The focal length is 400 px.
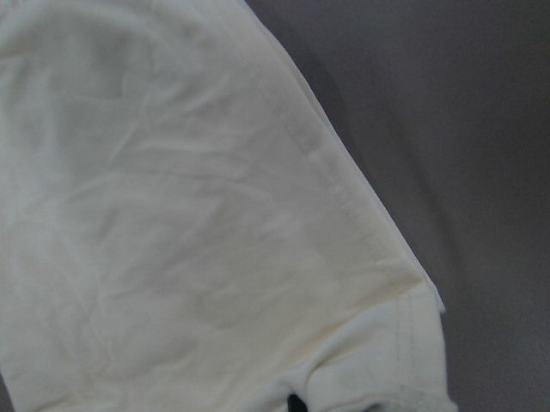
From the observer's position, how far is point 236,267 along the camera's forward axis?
25.8 cm

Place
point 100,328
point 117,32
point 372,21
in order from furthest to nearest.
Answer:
point 100,328 → point 117,32 → point 372,21

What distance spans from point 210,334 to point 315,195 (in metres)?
0.12

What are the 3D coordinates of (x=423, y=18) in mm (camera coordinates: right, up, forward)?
(85, 108, 229)

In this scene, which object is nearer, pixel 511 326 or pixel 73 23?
pixel 511 326

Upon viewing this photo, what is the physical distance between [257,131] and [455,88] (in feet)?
0.39

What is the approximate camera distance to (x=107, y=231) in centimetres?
27.0

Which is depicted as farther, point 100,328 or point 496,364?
point 100,328

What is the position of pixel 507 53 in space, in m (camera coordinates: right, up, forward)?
(0.131, 0.086, 0.224)

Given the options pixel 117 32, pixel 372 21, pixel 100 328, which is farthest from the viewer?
pixel 100 328

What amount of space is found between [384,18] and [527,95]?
0.303ft

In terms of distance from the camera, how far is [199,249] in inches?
10.28

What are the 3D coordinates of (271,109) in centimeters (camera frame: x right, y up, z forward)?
(-0.3, 5.8, 24.3)

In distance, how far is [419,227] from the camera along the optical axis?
24.0 centimetres

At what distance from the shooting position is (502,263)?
0.23 m

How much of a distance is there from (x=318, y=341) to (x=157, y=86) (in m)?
0.19

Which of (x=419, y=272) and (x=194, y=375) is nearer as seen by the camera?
(x=419, y=272)

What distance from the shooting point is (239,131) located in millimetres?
248

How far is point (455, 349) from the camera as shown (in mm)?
243

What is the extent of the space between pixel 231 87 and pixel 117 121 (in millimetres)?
80

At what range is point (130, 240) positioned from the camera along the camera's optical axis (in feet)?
0.88

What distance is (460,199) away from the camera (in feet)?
0.77

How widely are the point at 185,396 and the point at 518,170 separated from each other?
0.26 metres
